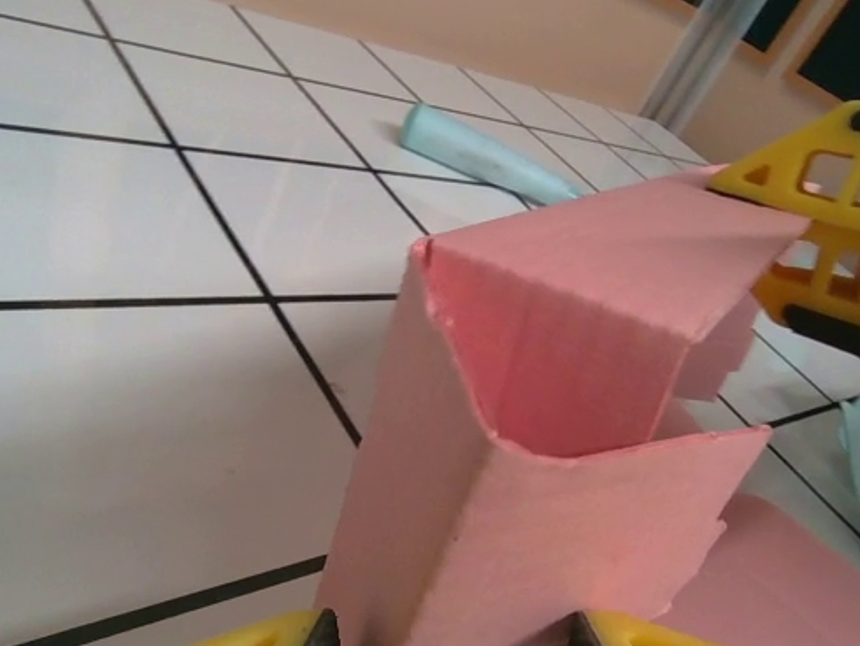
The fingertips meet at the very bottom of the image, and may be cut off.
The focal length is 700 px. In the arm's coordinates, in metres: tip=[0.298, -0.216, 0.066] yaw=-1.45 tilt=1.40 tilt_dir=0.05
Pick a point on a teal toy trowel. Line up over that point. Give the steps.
Teal toy trowel: pixel (436, 136)
Spot straight below the gripper: (453, 643)
Offset right in the picture ≈ 0.006 m, after correcting for the viewing angle (in raw pixels, the point is left of the landing spot)
Offset up in the picture ≈ 0.335 m
Picture right, in the arm's axes = (cos(yaw), sin(yaw)) = (cos(-1.45), sin(-1.45)) = (0.121, -0.993)
Picture up, in the arm's axes = (-sin(yaw), cos(yaw)) = (0.993, 0.121)
Move = offset right · picture right + offset up · picture up = 0.006 · (0.121, -0.993) + 0.335 · (0.993, 0.121) = (0.333, 0.035) m
Goal = tip + move = (0.298, -0.216) + (0.333, 0.035) = (0.631, -0.181) m
Length of the move = √(0.333² + 0.035²) = 0.335 m
Lined up before moving (within 0.02 m)? 0.335 ≥ 0.02, so no
